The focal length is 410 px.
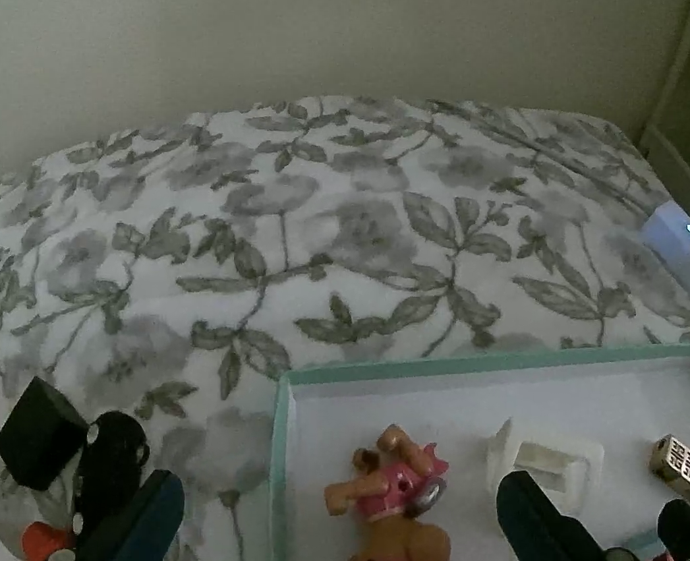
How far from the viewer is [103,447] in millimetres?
156

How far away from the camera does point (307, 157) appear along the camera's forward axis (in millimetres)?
324

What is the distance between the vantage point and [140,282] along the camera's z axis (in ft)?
0.809

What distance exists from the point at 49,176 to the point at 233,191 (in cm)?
24.9

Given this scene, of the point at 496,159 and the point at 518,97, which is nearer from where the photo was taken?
the point at 496,159

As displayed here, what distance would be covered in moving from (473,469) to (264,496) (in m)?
0.103

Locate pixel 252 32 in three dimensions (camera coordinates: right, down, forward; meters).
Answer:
(-0.093, -0.268, 0.364)

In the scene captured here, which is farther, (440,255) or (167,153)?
(167,153)

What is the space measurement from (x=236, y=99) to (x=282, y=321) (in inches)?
12.11

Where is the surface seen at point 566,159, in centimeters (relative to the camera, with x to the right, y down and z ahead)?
(21.2, -12.7, 34.2)

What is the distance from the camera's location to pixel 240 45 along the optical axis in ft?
1.220

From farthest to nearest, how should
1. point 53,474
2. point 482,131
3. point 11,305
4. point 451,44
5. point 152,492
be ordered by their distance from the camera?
point 451,44
point 482,131
point 11,305
point 53,474
point 152,492

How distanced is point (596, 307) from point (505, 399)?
107 millimetres

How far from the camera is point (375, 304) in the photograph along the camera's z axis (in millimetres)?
233

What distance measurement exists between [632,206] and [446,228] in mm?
208

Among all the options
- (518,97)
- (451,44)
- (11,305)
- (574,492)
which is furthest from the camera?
(518,97)

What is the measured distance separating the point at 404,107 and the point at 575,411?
317 mm

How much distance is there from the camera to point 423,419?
0.189 meters

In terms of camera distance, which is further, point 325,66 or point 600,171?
point 325,66

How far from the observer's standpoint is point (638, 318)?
0.233m

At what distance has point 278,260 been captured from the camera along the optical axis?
251mm

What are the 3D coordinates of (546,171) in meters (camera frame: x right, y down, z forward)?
(0.178, -0.105, 0.325)

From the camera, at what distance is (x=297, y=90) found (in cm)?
41.6
